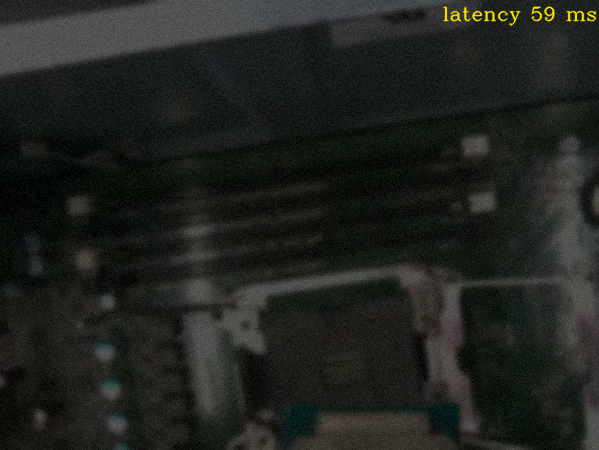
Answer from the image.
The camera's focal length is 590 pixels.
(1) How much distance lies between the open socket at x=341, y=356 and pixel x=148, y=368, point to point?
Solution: 80 millimetres
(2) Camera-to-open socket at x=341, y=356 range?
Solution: 232 millimetres
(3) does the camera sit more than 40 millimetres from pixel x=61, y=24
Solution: yes
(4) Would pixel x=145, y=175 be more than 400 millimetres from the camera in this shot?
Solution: no
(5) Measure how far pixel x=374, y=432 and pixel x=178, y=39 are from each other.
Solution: 102 millimetres
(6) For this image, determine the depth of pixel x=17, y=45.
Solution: 89 millimetres
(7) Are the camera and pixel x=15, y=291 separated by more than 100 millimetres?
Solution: yes
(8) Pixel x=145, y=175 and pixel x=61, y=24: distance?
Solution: 156 millimetres
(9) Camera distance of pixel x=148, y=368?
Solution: 242 millimetres
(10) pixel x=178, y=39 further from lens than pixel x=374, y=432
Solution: no
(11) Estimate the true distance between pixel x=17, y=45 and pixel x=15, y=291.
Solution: 181 millimetres
